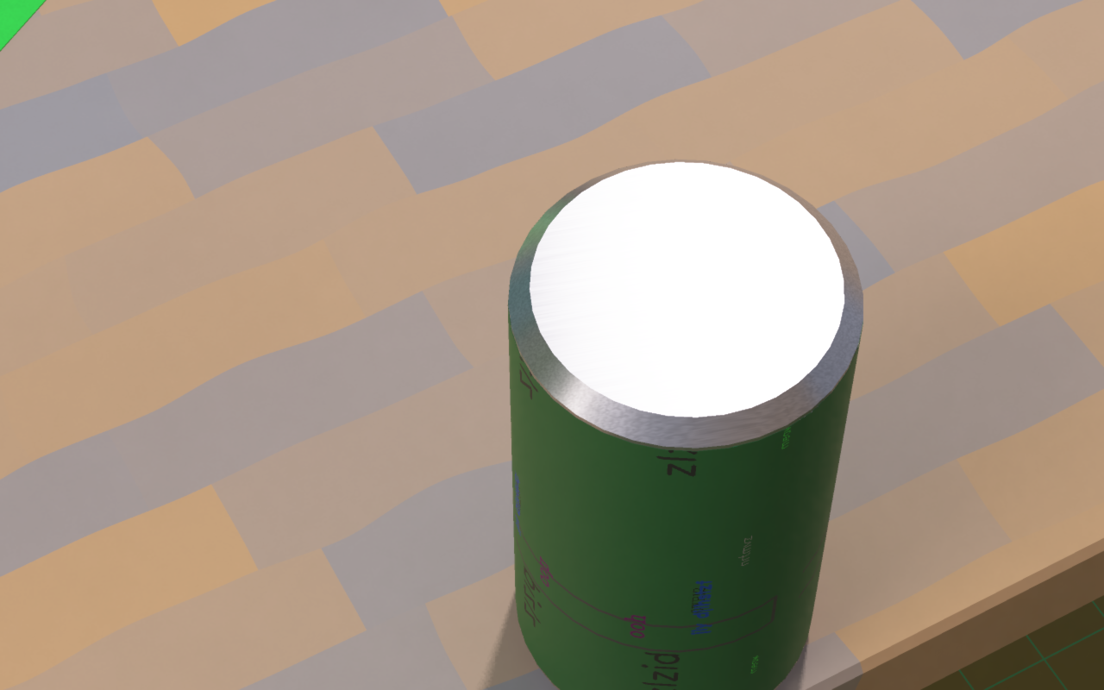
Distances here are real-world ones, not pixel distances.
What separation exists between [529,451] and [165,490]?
0.131 m

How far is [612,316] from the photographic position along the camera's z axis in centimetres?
46.3

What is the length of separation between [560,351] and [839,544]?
0.463ft

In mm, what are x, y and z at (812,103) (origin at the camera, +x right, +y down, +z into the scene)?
(67, -62, 651)

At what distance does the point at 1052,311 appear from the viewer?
613 millimetres

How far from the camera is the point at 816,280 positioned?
1.534 ft

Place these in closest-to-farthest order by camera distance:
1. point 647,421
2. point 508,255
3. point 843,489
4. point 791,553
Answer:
point 647,421 → point 791,553 → point 843,489 → point 508,255

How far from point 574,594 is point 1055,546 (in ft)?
0.421

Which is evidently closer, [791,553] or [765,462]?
[765,462]

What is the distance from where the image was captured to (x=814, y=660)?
0.560 m

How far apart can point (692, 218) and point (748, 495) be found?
53 millimetres

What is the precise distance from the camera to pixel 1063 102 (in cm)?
65.1

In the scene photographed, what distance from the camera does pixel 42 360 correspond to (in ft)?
1.986

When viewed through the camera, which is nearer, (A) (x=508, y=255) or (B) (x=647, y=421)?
(B) (x=647, y=421)

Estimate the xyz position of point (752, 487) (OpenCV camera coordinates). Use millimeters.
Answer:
(37, 26, 467)

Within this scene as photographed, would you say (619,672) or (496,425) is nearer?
(619,672)

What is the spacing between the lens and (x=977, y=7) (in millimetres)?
669

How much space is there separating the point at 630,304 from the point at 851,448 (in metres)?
0.142

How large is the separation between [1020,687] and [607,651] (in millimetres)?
1017

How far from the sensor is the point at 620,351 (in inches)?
18.05

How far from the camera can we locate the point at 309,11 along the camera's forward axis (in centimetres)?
66.9

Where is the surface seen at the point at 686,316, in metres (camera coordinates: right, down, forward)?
(0.025, -0.005, 0.463)

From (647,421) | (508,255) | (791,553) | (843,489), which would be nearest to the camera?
(647,421)
